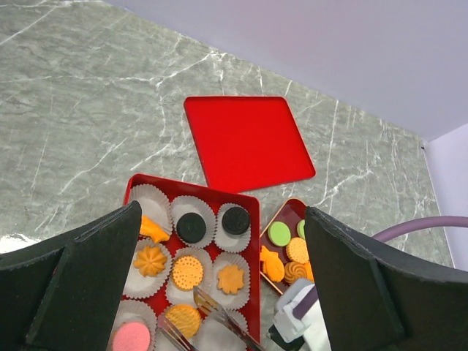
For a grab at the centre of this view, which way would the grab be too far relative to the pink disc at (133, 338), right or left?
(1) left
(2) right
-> (2) right
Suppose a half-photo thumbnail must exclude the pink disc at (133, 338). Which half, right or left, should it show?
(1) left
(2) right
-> (2) right
